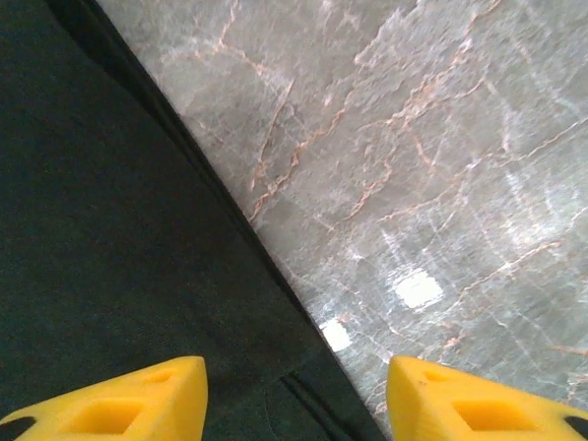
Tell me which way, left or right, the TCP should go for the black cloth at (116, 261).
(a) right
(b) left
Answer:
b
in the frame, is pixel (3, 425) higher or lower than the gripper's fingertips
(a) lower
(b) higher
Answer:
a
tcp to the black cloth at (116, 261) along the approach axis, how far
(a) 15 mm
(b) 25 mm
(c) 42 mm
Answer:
c
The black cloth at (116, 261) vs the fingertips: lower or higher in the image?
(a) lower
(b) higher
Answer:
b
